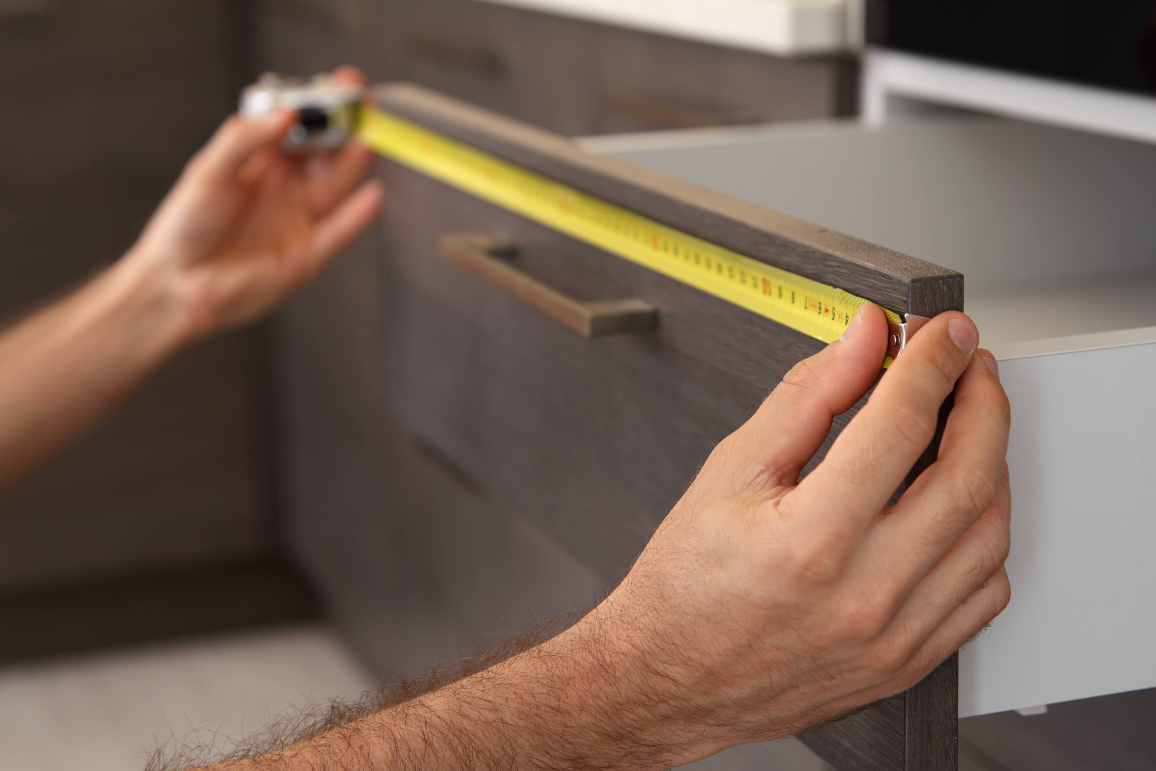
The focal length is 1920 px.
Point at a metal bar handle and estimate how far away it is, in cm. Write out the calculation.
Pixel: (540, 294)
Opposite edges: (438, 240), (651, 328)
Size in the image = √((651 - 438)² + (328 - 240)²) = 230 px
True size ≈ 12.5 cm
Depth = focal length × true size / size in the image = 1920 × 12.5 / 230 = 104.3 cm
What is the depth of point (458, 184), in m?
1.202
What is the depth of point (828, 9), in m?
1.226
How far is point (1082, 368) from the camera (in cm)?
83.7
